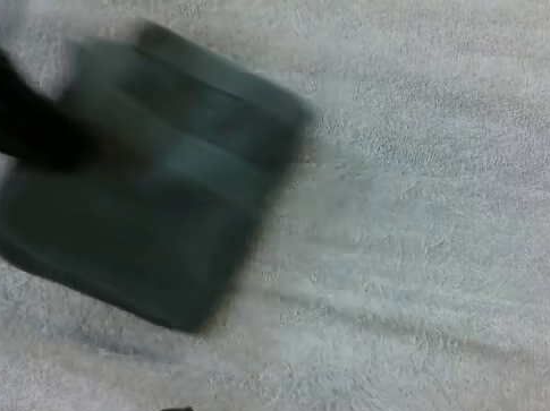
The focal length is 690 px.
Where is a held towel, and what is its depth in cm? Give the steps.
Position in the image: (149, 221)
Opposite edges: (84, 293), (210, 51)
Apparent size = √((210 - 84)² + (293 - 51)²) = 273 px
Physical size ≈ 18.2 cm
Depth = focal length × physical size / apparent size = 690 × 18.2 / 273 = 46.0 cm
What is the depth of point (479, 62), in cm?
42.2
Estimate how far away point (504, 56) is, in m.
0.419
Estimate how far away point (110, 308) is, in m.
0.430
